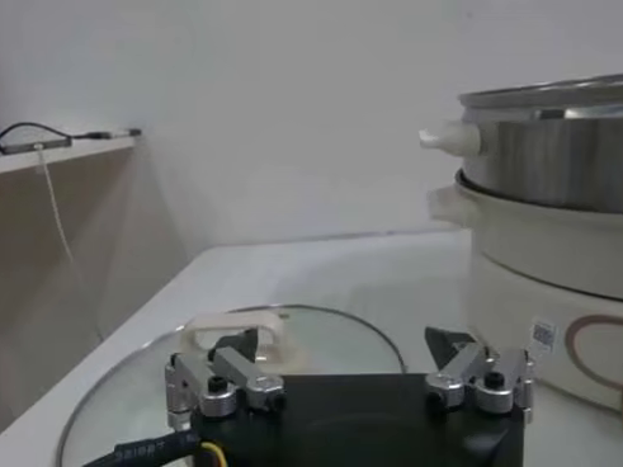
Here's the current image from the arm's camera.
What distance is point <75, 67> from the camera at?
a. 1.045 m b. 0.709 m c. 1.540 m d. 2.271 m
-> b. 0.709 m
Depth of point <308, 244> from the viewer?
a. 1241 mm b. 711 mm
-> b. 711 mm
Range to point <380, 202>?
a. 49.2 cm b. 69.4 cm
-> b. 69.4 cm
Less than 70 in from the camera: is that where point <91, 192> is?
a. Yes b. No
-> a. Yes
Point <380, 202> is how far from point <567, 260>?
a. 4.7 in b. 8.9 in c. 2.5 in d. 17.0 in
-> d. 17.0 in
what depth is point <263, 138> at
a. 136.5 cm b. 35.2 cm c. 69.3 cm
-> c. 69.3 cm
